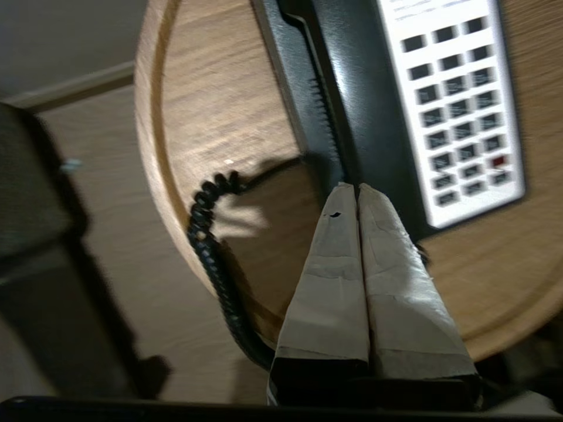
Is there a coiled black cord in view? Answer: yes, there is
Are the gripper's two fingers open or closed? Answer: closed
What distance separates the handset @ (354, 87) from the camera? No need to be exact. Answer: ~24 cm
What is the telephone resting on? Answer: a round wooden table
How far does the camera sit from the keypad @ (460, 111)? No need to be exact. Answer: ~25 cm
